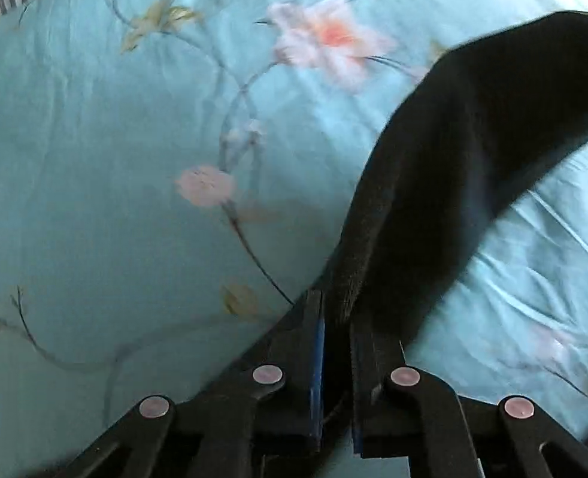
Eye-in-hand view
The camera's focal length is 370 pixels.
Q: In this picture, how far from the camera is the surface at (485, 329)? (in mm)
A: 188
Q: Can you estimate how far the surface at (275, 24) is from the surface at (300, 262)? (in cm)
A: 20.1
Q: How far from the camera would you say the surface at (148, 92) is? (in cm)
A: 23.5
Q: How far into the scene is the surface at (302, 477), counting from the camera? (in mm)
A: 153
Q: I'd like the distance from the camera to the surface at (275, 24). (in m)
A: 0.268
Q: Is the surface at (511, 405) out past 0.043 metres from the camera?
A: Yes.
